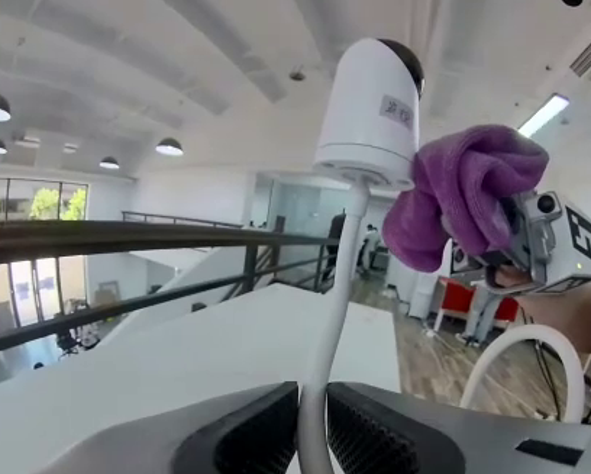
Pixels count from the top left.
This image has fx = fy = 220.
more distant: the spot at (213, 212) or the spot at (290, 222):
The spot at (290, 222).
farther of the spot at (139, 245) and the spot at (142, 206):
The spot at (142, 206).
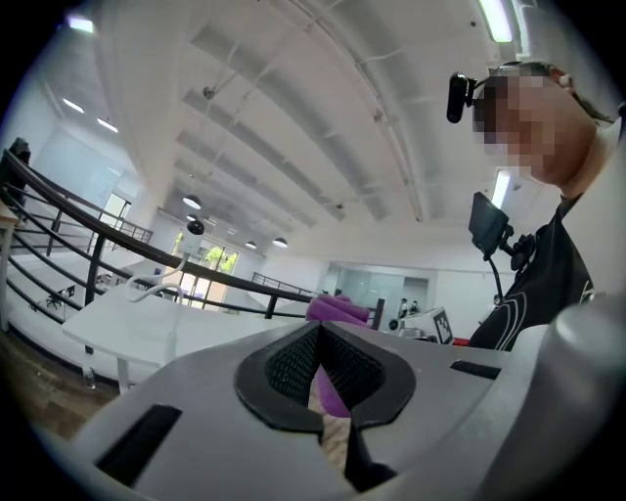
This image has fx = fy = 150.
more distant: the spot at (390, 164) or the spot at (327, 206):
The spot at (327, 206).
farther of the spot at (440, 281) and the spot at (368, 251):
The spot at (368, 251).
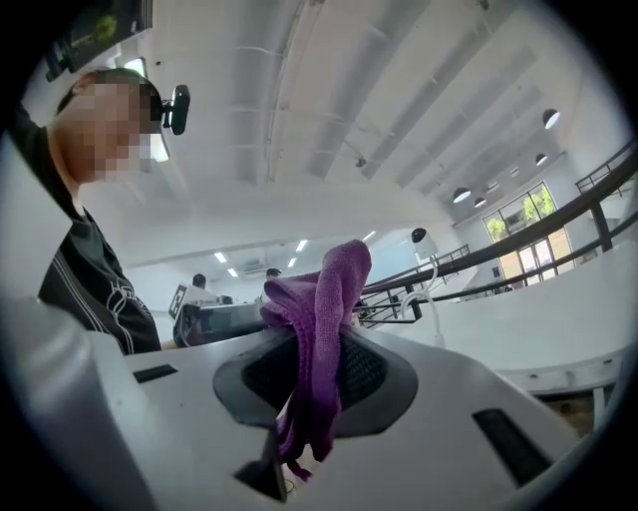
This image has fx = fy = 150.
more distant: the spot at (344, 227) or the spot at (234, 225):
The spot at (344, 227).
farther of the spot at (301, 129) and the spot at (434, 147):
The spot at (434, 147).
